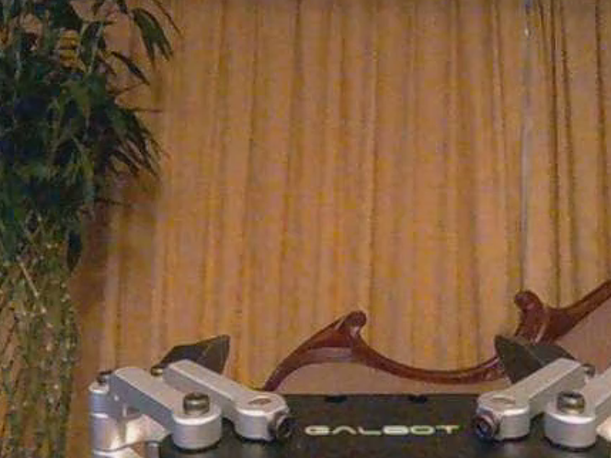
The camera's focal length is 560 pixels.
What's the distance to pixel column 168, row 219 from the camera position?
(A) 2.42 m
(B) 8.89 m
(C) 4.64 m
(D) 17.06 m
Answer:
A
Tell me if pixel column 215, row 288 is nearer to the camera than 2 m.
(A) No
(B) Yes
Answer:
A
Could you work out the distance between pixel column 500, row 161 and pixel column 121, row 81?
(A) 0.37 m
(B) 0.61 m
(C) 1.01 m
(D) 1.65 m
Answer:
D
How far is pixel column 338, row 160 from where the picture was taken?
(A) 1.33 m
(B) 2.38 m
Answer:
B
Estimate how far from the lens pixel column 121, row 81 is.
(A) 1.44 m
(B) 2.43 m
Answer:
B
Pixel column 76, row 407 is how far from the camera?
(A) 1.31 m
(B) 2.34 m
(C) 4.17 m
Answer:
B
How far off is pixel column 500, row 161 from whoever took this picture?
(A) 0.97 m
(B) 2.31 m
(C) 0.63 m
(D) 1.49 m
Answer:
B
